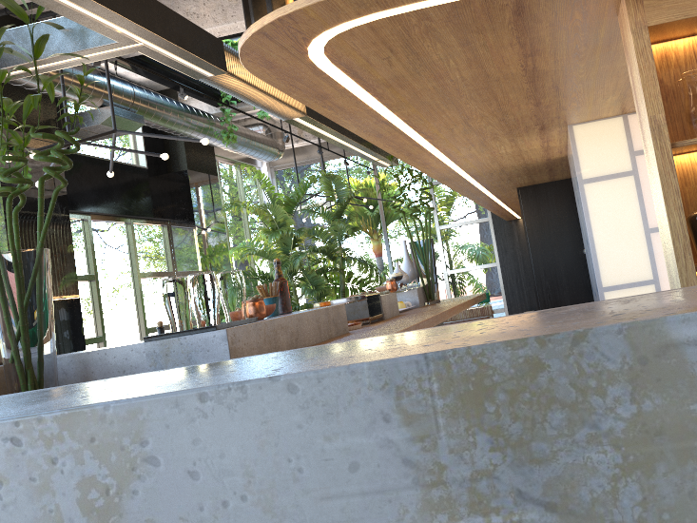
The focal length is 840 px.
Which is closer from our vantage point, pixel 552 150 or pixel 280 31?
pixel 280 31

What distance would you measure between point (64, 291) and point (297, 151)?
7728 millimetres

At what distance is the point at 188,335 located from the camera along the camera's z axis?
299cm

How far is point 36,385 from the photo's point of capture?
2882 millimetres

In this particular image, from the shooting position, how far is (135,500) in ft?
2.27

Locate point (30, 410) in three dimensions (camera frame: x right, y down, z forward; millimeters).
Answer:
(-266, 124, 749)

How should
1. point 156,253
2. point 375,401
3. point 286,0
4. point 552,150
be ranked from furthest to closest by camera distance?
point 156,253, point 552,150, point 286,0, point 375,401

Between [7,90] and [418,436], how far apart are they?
8.38 metres

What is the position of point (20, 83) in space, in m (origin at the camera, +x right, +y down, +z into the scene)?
(-2.84, -1.56, 7.49)

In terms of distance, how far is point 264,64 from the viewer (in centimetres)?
273

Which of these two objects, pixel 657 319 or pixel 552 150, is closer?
pixel 657 319

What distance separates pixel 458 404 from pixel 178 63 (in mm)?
3165

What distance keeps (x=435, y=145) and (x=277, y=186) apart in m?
11.1

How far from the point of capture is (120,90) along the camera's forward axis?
8.79 meters

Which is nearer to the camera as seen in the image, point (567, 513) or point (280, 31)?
point (567, 513)

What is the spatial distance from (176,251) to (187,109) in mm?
2272

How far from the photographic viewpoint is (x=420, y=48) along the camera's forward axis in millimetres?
2802

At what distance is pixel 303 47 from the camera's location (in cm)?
260

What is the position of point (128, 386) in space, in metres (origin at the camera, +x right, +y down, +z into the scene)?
(-0.21, 0.12, 0.84)

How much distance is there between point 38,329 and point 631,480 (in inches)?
102

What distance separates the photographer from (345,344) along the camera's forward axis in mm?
904

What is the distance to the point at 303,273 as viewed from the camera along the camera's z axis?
461 inches

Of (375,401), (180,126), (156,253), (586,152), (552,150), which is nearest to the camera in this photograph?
(375,401)
